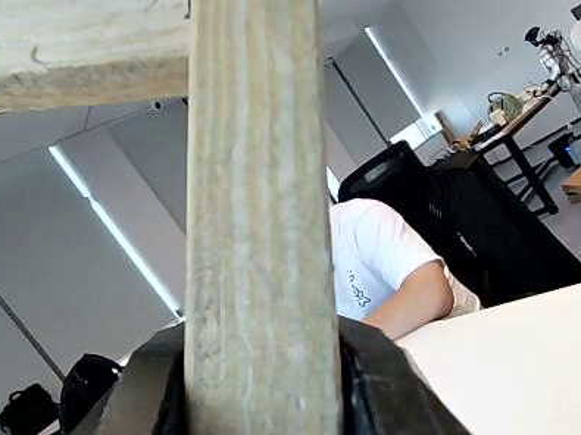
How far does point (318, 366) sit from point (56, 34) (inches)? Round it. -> ~3 inches
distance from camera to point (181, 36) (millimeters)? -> ~97 millimeters
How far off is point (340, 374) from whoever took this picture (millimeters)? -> ~64 millimeters
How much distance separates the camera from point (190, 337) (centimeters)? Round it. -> ~7 centimeters
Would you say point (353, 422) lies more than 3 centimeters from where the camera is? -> Yes
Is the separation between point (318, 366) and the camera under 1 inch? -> No
